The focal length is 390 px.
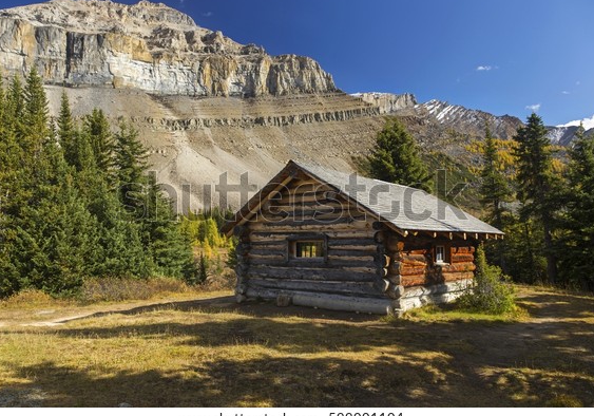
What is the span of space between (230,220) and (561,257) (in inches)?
914

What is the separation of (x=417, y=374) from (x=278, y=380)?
2.73 metres

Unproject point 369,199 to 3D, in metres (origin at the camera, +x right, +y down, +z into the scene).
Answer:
(2.78, -0.34, 15.07)

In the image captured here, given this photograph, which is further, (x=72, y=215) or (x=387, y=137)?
(x=387, y=137)

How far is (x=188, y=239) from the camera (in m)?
38.9

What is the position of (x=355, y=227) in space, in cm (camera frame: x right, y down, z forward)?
(215, 72, 1459)

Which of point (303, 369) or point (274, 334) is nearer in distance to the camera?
point (303, 369)

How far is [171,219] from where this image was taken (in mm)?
32662

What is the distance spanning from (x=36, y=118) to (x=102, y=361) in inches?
1312

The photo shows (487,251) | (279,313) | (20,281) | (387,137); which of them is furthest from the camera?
(387,137)

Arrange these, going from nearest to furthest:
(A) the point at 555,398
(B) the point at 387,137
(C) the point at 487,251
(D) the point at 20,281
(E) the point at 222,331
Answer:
(A) the point at 555,398 < (E) the point at 222,331 < (D) the point at 20,281 < (C) the point at 487,251 < (B) the point at 387,137

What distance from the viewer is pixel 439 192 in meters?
49.4

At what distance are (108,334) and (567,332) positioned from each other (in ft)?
43.8

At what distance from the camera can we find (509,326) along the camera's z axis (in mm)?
12359

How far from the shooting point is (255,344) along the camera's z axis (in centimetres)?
981

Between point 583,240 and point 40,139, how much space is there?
39794 mm

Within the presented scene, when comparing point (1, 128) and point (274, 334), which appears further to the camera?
point (1, 128)

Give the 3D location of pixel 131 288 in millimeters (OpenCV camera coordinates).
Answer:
(-9657, 4707, 22762)

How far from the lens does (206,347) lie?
9423mm

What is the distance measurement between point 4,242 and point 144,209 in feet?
30.8

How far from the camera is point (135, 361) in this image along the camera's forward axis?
8.25 metres

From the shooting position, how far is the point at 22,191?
24.2 m

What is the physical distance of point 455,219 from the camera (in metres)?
18.2
